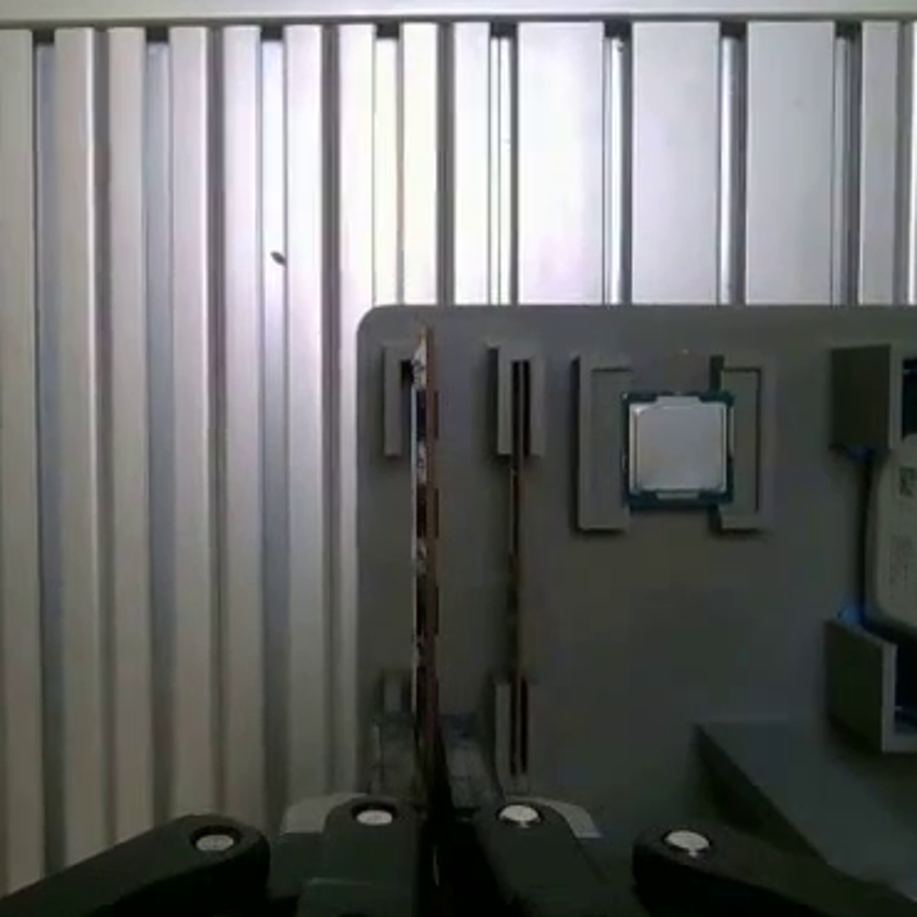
Input: Depth to the square silver processor, please.
Output: The square silver processor sits 322 millimetres from the camera.
Input: Tell me if the square silver processor would slide into a 10 millimetres opening without touching the sides. Answer yes or no.
Output: No.
